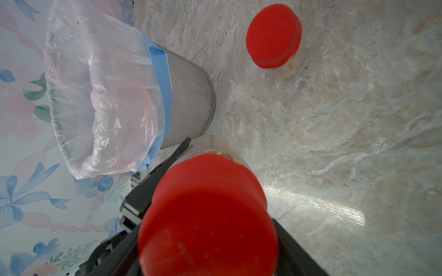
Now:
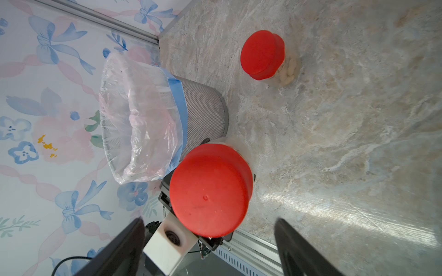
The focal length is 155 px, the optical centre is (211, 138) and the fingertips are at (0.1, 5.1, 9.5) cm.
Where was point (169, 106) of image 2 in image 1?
[149, 84]
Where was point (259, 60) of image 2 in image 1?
[271, 43]
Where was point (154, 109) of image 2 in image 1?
[129, 88]
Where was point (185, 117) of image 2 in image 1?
[169, 100]
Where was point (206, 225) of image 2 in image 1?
out of view
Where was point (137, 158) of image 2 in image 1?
[102, 152]
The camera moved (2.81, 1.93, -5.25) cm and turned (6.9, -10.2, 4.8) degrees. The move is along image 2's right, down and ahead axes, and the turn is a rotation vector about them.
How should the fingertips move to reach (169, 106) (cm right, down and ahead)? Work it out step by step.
Match in image 1: (149, 84)
Lens distortion: small
Corrected for the turn = (149, 84) rotated by (-6.9, 10.2, -4.8) degrees = (177, 110)
Disparity in x = 177 - 169 = 8 px, too small to triangulate
Depth: about 31.2 cm
Right of the camera: about -8.4 cm
Down from the camera: about -6.0 cm
From the fingertips = (right, down, depth) - fingertips = (-8.4, -6.0, 31.2) - (0.1, 5.1, 9.5) = (-8.5, -11.1, 21.7) cm
Would the fingertips close on that exact spot? no
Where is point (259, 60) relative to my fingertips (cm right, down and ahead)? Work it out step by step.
Match in image 1: (271, 43)
Lens distortion: small
Corrected for the turn = (271, 43) rotated by (-6.9, 10.2, -4.8) degrees = (292, 55)
Disparity in x = 292 - 259 = 33 px
Pixels from centre = 292 - 211 = 81 px
Depth = (focal length * move right - pixels from centre * move ahead) / disparity = (155 * 2.81 - 81 * (-5.25)) / 33 = (435.55 - (-425.25)) / 33 = 860.8 / 33 = 26.1 cm
Right of the camera: about 8.2 cm
Down from the camera: about -12.3 cm
From the fingertips = (right, down, depth) - fingertips = (8.2, -12.3, 26.1) - (0.1, 5.1, 9.5) = (8.1, -17.4, 16.6) cm
Would the fingertips close on that exact spot? no
